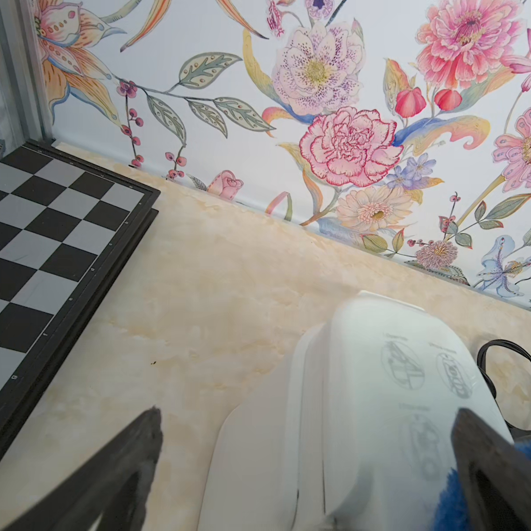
Which way is the white coffee machine at <370, 367>, left or right of the gripper jaws?
right
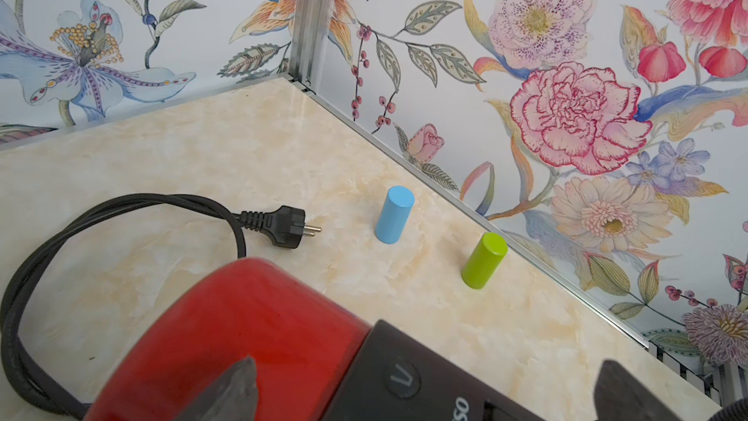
Which way is the green cylinder at <484, 260>, left or right of the gripper jaws?
right
